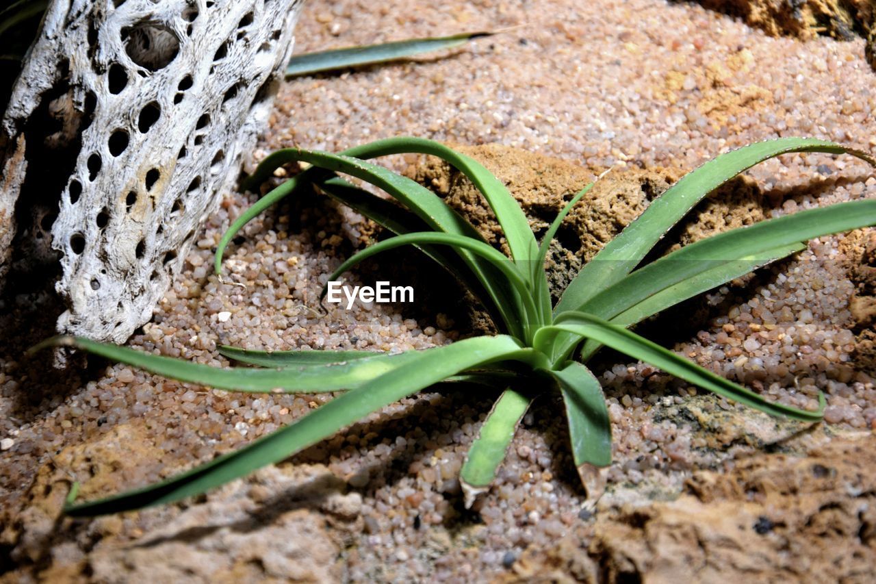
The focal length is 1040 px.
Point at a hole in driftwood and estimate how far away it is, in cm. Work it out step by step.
Location: (150, 44)
Edges: (122, 33), (176, 55)
Size in the image = sqrt((176 - 122)^2 + (55 - 33)^2) = 58 px
True size ≈ 2.1 cm
Depth = focal length * true size / size in the image = 1040 * 2.1 / 58 = 37.7 cm
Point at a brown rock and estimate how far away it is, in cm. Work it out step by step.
Location: (590, 212)
Edges: (408, 172), (763, 218)
Size in the image = sqrt((763 - 408)^2 + (218 - 172)^2) = 358 px
True size ≈ 13.2 cm
Depth = focal length * true size / size in the image = 1040 * 13.2 / 358 = 38.3 cm
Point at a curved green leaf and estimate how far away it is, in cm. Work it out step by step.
Location: (313, 424)
Edges: (72, 515), (513, 339)
Size in the image = sqrt((513 - 72)^2 + (515 - 339)^2) = 475 px
True size ≈ 14.0 cm
Depth = focal length * true size / size in the image = 1040 * 14.0 / 475 = 30.7 cm
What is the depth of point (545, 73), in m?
0.46
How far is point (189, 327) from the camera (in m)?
0.39
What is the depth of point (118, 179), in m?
0.37
